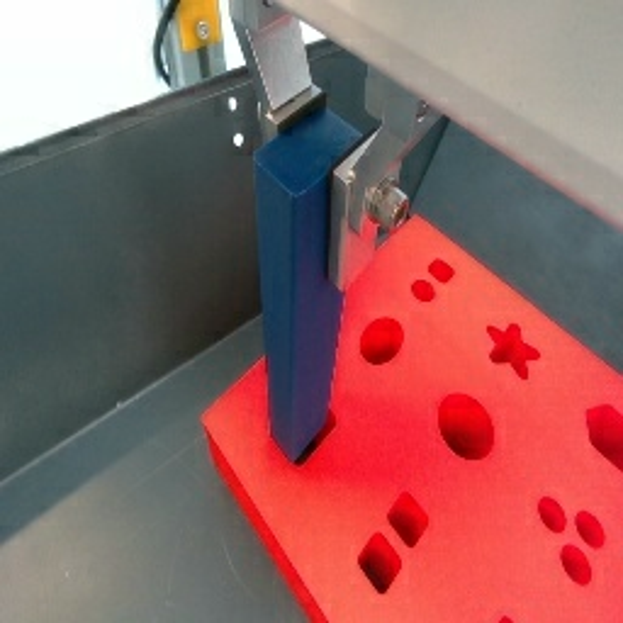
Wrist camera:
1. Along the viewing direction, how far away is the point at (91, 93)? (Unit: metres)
Approx. 0.292 m.
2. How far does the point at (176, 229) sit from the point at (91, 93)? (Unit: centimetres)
Approx. 11.2 cm.
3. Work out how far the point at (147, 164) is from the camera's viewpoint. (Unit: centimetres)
Approx. 24.9 cm.
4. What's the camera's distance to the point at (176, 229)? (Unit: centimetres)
Approx. 27.4 cm.
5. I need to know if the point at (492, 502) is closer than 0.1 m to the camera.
No.
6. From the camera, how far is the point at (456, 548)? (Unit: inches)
Approx. 8.0 in.
